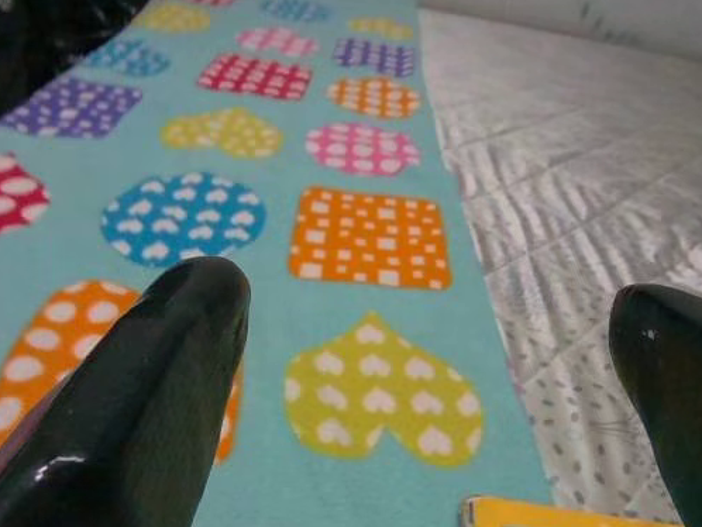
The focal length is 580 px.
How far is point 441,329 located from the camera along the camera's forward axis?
1.370 ft

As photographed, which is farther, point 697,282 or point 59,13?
point 59,13

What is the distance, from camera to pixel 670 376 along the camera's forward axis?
0.080 metres

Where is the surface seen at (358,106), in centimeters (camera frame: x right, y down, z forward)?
(1.1, -20.1, 73.0)

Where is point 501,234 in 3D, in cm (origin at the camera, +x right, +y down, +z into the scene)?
(14.4, -2.8, 53.9)

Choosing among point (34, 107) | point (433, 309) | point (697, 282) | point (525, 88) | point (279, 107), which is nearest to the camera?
point (433, 309)

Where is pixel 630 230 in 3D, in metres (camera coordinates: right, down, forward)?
(0.296, -0.035, 0.583)

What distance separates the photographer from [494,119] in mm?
775

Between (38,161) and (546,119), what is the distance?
0.634 m

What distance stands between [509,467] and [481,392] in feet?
0.182

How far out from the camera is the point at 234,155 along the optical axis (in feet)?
1.915

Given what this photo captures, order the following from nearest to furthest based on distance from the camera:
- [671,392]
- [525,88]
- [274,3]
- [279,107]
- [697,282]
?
1. [671,392]
2. [697,282]
3. [279,107]
4. [525,88]
5. [274,3]

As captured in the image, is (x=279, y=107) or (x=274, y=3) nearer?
(x=279, y=107)

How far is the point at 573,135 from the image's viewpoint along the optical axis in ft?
2.528

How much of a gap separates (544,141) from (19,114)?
0.601 m

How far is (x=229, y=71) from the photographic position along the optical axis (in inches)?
29.77

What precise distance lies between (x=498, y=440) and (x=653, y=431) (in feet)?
0.896

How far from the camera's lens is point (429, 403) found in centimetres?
36.1

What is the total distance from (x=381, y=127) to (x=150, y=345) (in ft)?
2.113

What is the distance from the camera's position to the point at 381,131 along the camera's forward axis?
677mm

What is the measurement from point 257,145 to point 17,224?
23.8 cm

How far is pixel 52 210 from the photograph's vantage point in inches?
18.60

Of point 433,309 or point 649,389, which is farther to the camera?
point 433,309
